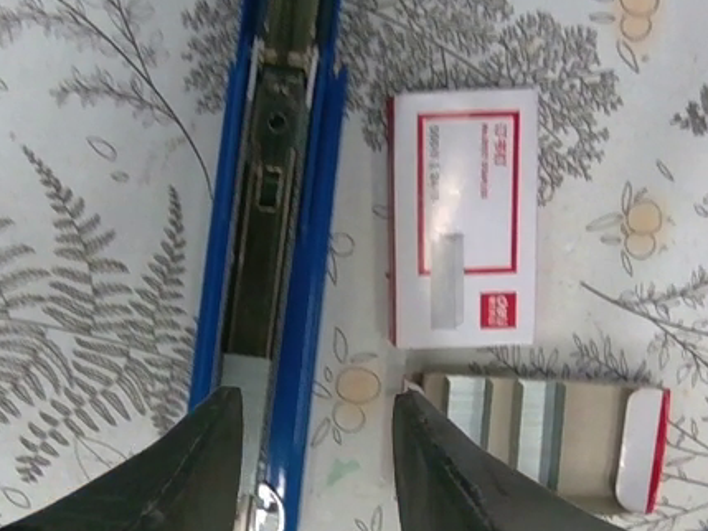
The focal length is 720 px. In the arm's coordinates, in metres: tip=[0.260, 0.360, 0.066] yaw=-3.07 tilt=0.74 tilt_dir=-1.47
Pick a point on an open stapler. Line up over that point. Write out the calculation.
Open stapler: pixel (274, 213)
Where the gripper would land: (323, 356)
Offset right in the image: about -0.012 m
Offset up in the image: about 0.041 m
Image right, in the arm's axes = (cos(yaw), sin(yaw)) = (cos(-3.07), sin(-3.07)) = (-0.997, -0.072)
Image up, in the arm's axes = (-sin(yaw), cos(yaw)) = (0.072, -0.997)
Move = offset right * image right + offset up * image up = -0.012 * (-0.997, -0.072) + 0.041 * (0.072, -0.997) = (0.015, -0.040) m
Goal = tip + move = (0.260, 0.360) + (0.015, -0.040) = (0.275, 0.320) m
Distance to move = sqrt(0.015^2 + (-0.040)^2) = 0.043 m
Lined up before moving (within 0.02 m)? 0.043 >= 0.02, so no
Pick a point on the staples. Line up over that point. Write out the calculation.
Staples: pixel (530, 441)
Where the gripper would land: (323, 356)
Offset right in the image: about 0.059 m
Offset up in the image: about -0.024 m
Image right, in the arm's axes = (cos(yaw), sin(yaw)) = (cos(-3.07), sin(-3.07)) = (-0.997, -0.072)
Image up, in the arm's axes = (-sin(yaw), cos(yaw)) = (0.072, -0.997)
Move = offset right * image right + offset up * image up = 0.059 * (-0.997, -0.072) + (-0.024) * (0.072, -0.997) = (-0.061, 0.020) m
Goal = tip + move = (0.260, 0.360) + (-0.061, 0.020) = (0.199, 0.380) m
Distance to move = sqrt((-0.061)^2 + 0.020^2) = 0.064 m
Lined up before moving (within 0.02 m)? 0.064 >= 0.02, so no
